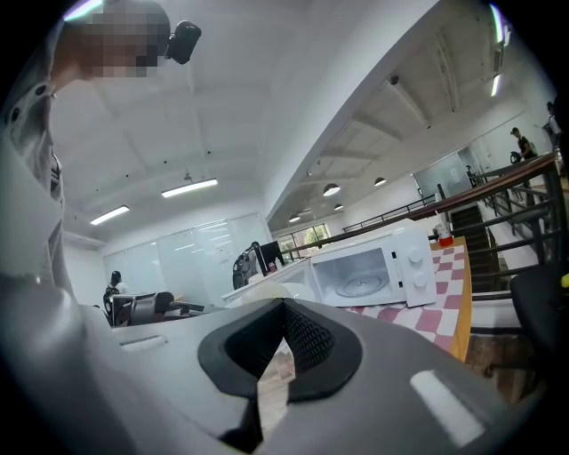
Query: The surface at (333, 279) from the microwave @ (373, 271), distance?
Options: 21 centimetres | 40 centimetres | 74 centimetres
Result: 21 centimetres
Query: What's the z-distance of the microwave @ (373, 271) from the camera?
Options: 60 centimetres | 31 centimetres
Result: 60 centimetres
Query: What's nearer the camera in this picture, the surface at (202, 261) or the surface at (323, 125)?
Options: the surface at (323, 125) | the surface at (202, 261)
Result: the surface at (323, 125)
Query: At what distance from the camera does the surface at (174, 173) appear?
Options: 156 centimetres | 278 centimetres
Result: 278 centimetres
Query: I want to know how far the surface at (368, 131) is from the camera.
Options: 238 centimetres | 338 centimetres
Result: 338 centimetres
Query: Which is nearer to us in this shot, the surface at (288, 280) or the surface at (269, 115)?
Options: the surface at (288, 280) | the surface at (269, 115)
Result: the surface at (288, 280)
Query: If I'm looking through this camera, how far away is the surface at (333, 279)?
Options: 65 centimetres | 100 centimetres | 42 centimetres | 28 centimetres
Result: 65 centimetres
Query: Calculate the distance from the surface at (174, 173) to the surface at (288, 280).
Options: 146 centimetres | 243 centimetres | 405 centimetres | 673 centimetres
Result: 405 centimetres
